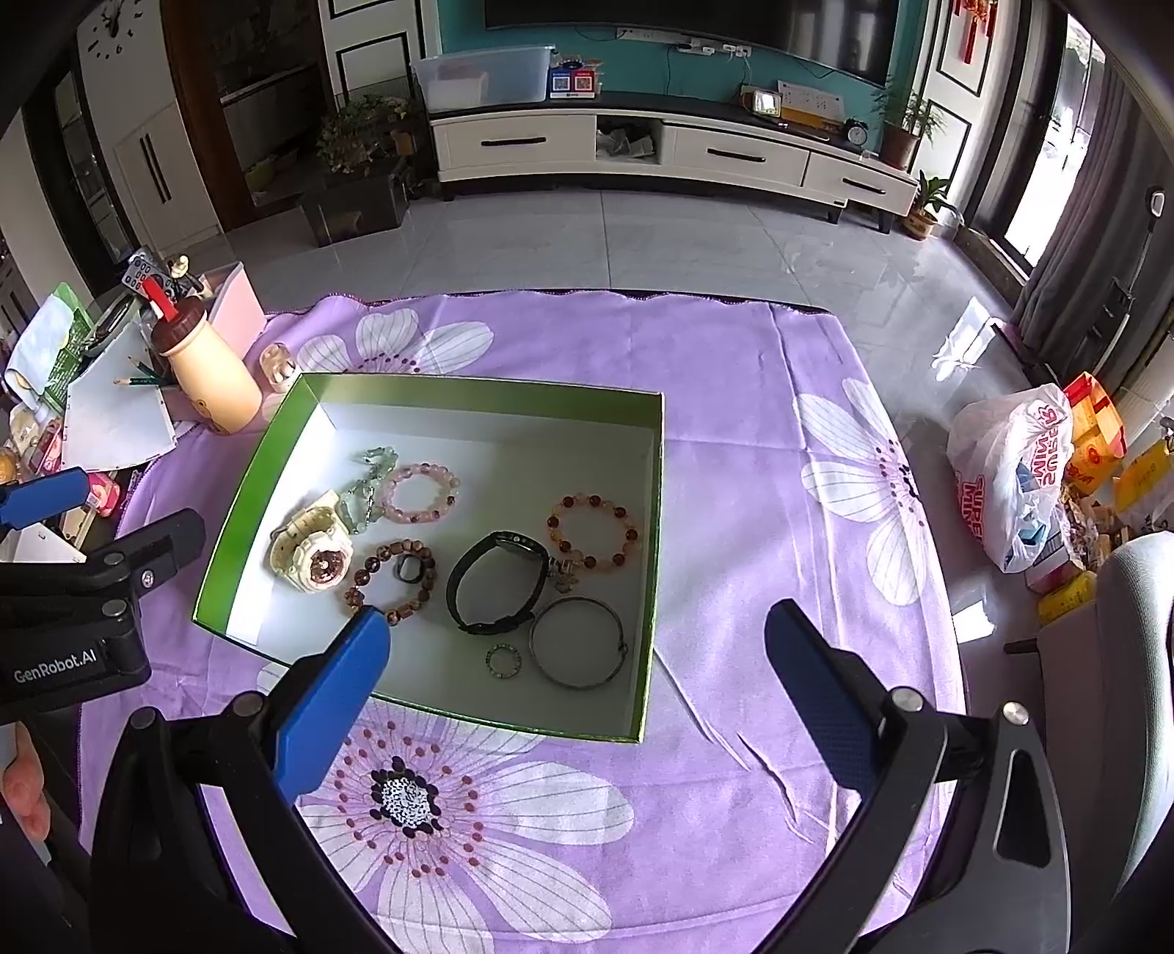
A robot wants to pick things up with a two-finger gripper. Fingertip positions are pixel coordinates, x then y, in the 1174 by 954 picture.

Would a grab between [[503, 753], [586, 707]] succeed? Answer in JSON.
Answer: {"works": false, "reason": "slips"}

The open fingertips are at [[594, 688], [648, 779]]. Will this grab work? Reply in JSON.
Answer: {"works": true}

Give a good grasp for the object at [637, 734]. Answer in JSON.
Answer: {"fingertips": [[528, 688], [562, 773]]}

